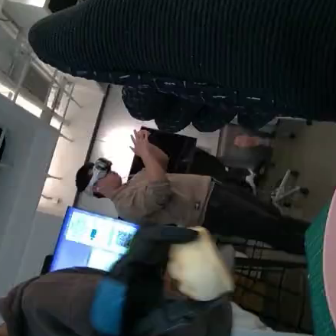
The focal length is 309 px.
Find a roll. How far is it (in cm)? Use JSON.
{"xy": [193, 273], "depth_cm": 26.4}
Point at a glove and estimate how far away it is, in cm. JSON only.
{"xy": [249, 46], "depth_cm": 6.9}
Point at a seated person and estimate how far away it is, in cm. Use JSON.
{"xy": [157, 196], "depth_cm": 126.4}
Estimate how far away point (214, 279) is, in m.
0.260
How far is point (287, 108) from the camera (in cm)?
7.2
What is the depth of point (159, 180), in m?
1.283
